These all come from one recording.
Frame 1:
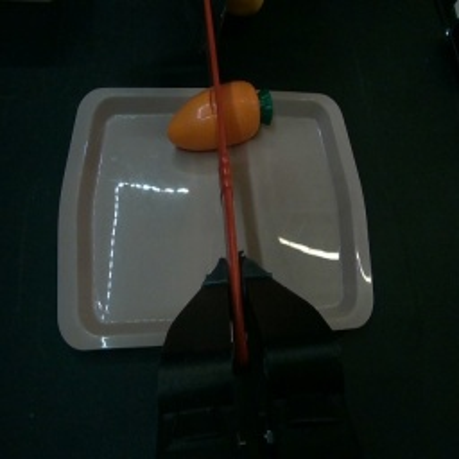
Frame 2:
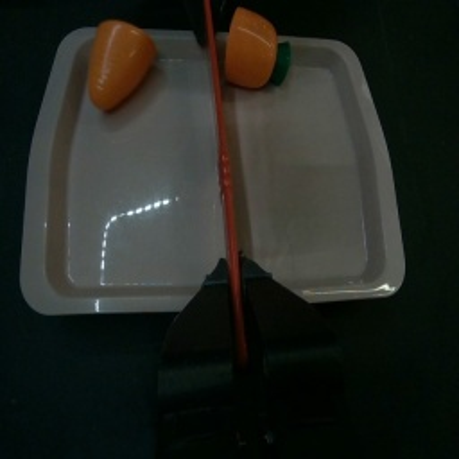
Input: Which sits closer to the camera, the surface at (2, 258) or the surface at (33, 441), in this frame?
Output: surface at (33, 441)
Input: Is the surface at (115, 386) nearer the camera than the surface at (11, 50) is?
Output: yep
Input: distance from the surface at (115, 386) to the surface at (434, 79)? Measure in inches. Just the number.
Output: 11.7
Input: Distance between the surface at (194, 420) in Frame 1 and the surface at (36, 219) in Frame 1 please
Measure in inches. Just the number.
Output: 7.7
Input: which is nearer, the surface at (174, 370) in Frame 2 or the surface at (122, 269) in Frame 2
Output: surface at (174, 370) in Frame 2
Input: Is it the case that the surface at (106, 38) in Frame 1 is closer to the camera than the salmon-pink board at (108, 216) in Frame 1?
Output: nope
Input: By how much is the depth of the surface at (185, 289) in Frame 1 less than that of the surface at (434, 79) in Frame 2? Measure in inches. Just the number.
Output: 1.4
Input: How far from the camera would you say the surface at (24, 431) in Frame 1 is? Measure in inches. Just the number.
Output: 6.7
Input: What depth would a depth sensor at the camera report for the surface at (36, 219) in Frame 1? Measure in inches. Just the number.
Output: 8.2
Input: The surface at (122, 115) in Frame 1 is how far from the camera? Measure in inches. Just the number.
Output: 9.2
